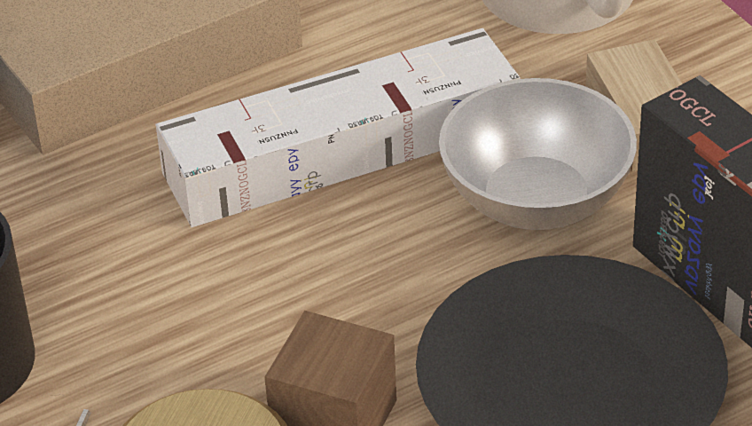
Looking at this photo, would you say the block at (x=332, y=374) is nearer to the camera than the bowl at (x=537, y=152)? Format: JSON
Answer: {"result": true}
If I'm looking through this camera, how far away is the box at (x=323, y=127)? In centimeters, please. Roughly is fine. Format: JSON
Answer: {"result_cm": 113}
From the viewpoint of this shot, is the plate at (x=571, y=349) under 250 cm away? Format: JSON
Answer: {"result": true}
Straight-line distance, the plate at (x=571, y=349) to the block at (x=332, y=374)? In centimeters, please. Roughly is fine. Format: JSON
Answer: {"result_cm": 13}
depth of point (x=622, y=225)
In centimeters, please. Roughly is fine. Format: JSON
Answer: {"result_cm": 112}
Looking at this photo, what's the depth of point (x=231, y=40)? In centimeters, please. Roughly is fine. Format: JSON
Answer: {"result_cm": 120}
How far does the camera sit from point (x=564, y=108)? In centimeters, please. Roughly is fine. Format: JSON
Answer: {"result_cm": 115}
